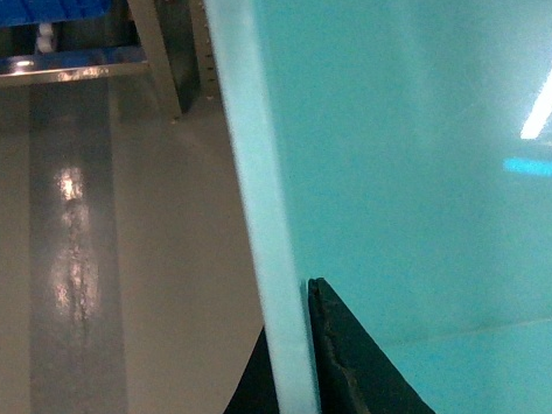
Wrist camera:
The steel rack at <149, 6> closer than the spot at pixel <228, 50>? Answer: nope
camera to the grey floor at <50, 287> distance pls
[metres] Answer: 0.918 metres
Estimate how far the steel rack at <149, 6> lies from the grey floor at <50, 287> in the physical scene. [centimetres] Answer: 56.8 centimetres
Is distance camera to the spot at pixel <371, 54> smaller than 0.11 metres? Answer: nope
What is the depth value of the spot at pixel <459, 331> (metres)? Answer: 0.166 metres
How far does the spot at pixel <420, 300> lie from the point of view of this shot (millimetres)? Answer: 164 millimetres
